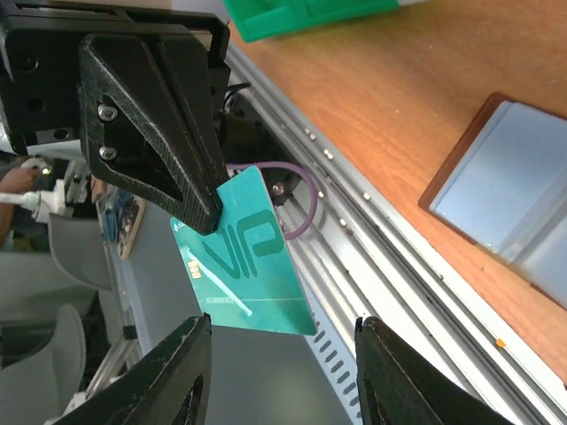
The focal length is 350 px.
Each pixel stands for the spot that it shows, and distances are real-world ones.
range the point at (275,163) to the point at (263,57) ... 178 mm
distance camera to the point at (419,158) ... 303 mm
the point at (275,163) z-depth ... 412 mm
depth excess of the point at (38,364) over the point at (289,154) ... 884 mm
